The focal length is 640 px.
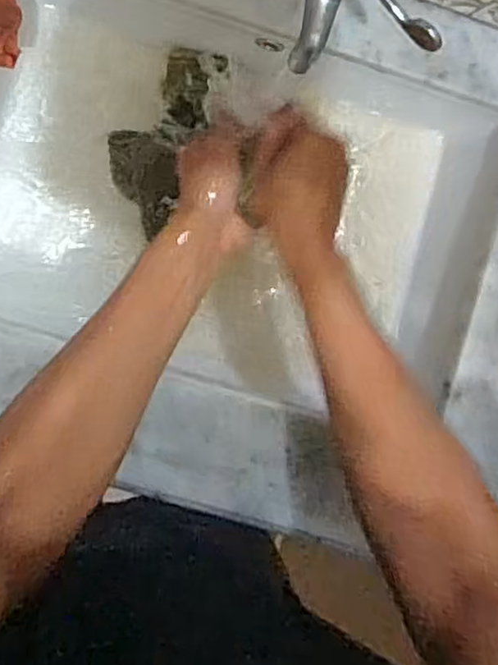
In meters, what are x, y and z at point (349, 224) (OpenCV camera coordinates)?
(0.105, -0.117, 0.684)

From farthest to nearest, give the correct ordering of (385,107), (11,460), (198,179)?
1. (385,107)
2. (198,179)
3. (11,460)

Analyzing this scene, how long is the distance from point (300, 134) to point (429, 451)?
228 mm

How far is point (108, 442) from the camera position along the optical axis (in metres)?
0.430

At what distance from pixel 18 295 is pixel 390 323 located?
1.229 feet

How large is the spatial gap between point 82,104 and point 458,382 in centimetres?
42.5

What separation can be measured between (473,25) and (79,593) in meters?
0.543

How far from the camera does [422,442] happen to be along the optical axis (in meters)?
0.454

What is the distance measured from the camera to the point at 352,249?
69.0 cm

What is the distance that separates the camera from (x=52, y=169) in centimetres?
61.1

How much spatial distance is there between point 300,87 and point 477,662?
1.549 ft

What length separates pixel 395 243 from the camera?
27.12 inches

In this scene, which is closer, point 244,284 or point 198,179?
point 198,179

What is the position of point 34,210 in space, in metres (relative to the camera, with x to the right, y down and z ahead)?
(-0.213, -0.120, 0.615)

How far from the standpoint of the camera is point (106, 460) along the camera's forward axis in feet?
1.409

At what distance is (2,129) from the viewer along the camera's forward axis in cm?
58.2

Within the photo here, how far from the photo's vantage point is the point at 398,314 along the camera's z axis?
694mm

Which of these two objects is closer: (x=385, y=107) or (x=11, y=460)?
(x=11, y=460)

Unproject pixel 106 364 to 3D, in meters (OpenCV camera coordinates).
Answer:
(-0.092, 0.017, 0.425)

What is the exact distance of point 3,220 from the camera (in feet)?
1.987

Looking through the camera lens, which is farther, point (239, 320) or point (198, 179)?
point (239, 320)

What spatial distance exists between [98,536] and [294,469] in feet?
0.538

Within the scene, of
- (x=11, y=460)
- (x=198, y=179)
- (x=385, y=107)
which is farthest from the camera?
(x=385, y=107)
